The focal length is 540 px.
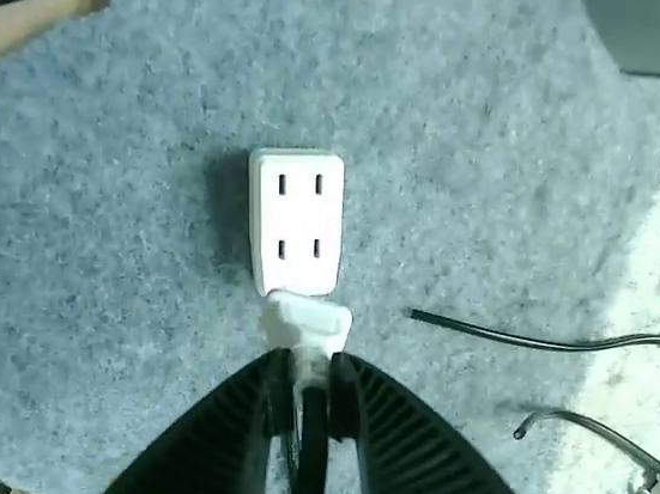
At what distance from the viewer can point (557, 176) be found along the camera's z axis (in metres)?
0.218

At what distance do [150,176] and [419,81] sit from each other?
10.0 centimetres

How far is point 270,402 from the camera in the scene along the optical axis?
0.363 ft

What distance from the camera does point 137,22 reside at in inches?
6.80

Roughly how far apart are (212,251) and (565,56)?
0.501 ft

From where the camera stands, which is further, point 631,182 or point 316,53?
point 631,182

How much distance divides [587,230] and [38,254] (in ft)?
0.688

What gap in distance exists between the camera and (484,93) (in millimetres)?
204

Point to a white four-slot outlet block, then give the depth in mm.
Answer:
(295, 215), 178 mm

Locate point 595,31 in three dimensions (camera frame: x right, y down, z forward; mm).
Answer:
(103, -83, 208)

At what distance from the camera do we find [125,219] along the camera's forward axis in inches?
7.28

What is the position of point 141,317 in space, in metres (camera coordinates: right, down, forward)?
(-0.066, 0.025, 0.193)

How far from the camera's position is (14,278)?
0.594 ft

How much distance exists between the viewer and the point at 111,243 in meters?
0.186

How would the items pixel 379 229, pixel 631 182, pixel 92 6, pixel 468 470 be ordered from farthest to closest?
pixel 631 182 > pixel 379 229 > pixel 92 6 > pixel 468 470

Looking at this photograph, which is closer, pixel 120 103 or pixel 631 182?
pixel 120 103

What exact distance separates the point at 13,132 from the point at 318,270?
0.340 ft

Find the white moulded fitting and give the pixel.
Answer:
(303, 321)

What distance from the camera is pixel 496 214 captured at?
0.216m
